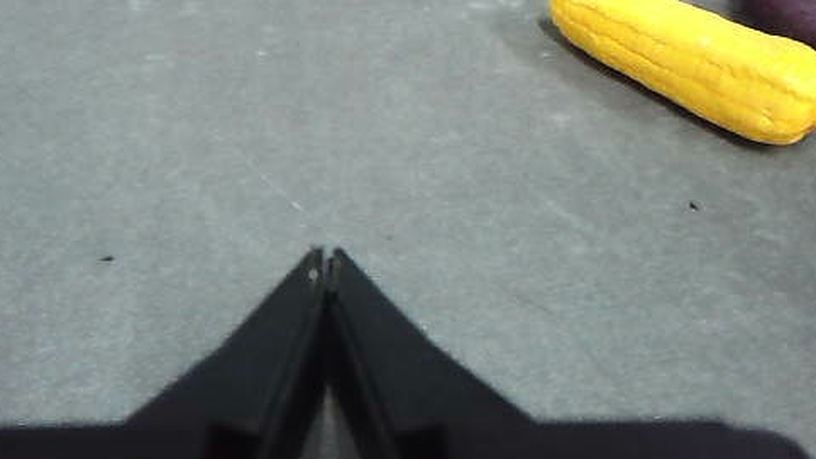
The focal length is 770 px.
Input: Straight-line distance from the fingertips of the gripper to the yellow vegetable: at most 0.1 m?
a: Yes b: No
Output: b
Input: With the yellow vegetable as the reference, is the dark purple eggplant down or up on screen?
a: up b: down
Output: a
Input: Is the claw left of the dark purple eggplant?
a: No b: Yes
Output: b
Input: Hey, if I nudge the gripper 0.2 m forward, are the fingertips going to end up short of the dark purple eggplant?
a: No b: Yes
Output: b
